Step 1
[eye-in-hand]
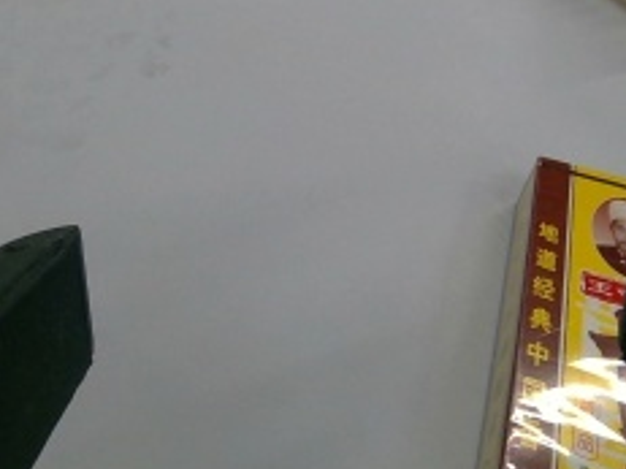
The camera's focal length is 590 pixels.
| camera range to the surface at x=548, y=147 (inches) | 9.4 |
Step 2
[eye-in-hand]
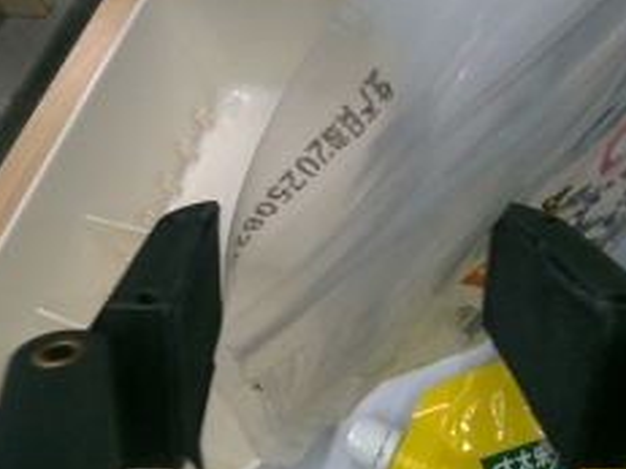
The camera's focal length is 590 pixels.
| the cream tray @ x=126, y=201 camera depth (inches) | 12.7 |
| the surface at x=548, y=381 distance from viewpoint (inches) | 3.2 |
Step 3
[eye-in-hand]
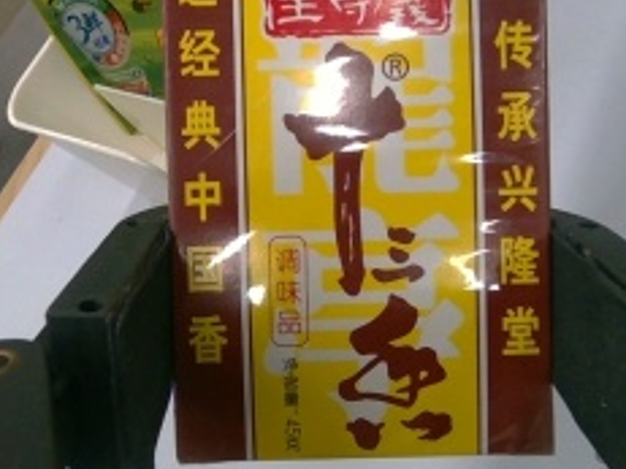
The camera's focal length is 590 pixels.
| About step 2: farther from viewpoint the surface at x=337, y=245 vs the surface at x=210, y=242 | surface at x=337, y=245 |
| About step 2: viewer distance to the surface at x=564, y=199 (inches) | 5.1 |
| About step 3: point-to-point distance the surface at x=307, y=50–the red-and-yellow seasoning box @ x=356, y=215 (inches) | 0.9 |
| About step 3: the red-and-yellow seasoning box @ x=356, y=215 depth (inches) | 3.2 |
